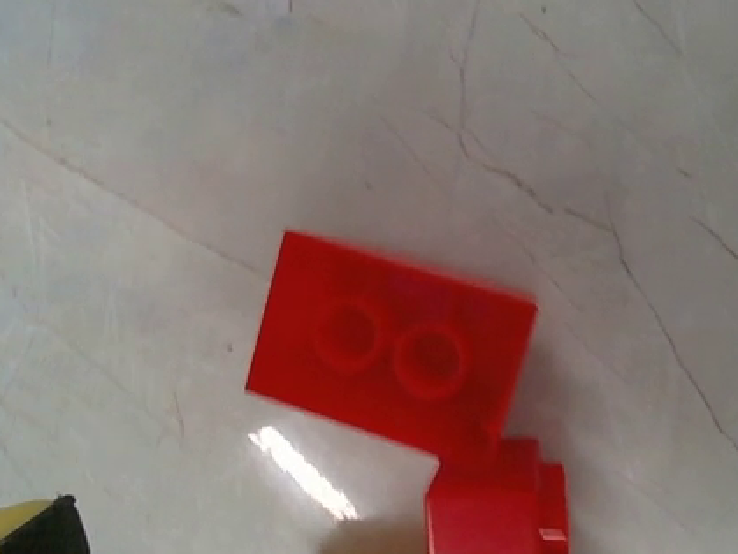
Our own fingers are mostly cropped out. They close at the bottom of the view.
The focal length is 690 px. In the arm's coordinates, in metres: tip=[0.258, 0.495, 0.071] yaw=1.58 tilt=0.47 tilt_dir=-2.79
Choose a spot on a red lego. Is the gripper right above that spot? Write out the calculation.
Red lego: at (399, 350)
Where the gripper would land: (443, 476)
Offset right in the picture: about -0.008 m
Offset up in the picture: about 0.021 m
Picture right, in the arm's axes = (cos(yaw), sin(yaw)) = (cos(1.58), sin(1.58)) = (-0.009, 1.000)
Picture up, in the arm's axes = (-sin(yaw), cos(yaw)) = (-1.000, -0.009)
Move = offset right * picture right + offset up * picture up = -0.008 * (-0.009, 1.000) + 0.021 * (-1.000, -0.009) = (-0.021, -0.008) m
Goal = tip + move = (0.258, 0.495) + (-0.021, -0.008) = (0.237, 0.487) m
Distance to move = sqrt((-0.021)^2 + (-0.008)^2) = 0.022 m
Lined up (within 0.02 m)? 0.022 >= 0.02, so no
